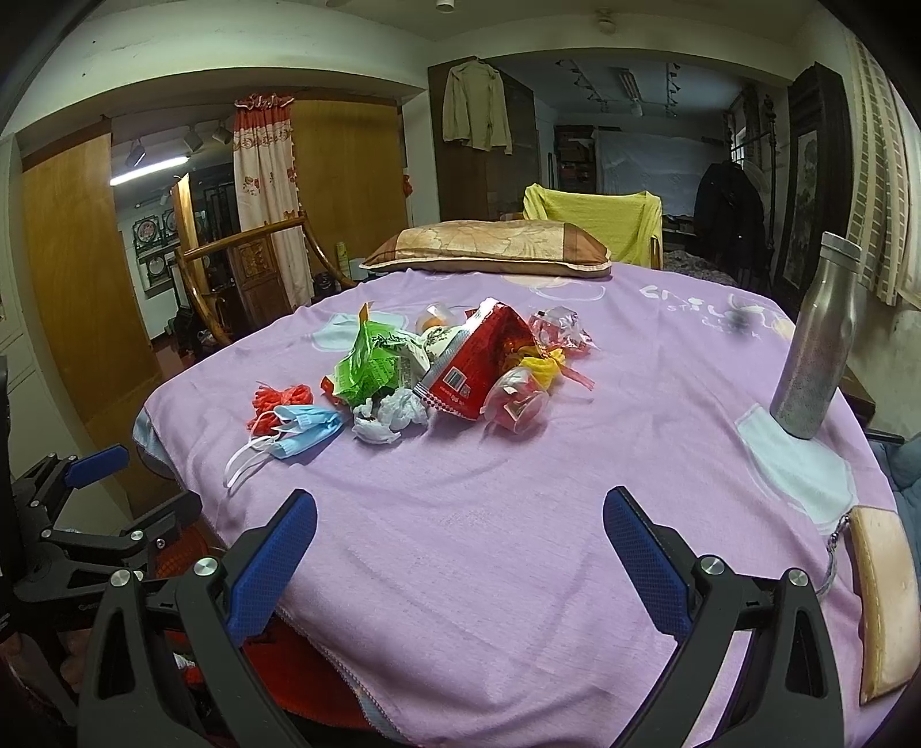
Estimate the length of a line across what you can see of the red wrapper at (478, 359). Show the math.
Real span ≈ 10.4 cm
Edges: (440, 410), (516, 312)
Span in the image = √((516 - 440)² + (410 - 312)²) = 124 px
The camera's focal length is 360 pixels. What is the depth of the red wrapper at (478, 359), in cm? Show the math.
Depth = focal length × real span / span in the image = 360 × 10.4 / 124 = 30.2 cm
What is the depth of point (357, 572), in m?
0.18
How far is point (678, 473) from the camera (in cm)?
23.8
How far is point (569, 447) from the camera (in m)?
0.28
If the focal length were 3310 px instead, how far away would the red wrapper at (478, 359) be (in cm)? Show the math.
Depth = focal length × real span / span in the image = 3310 × 10.4 / 124 = 277.6 cm
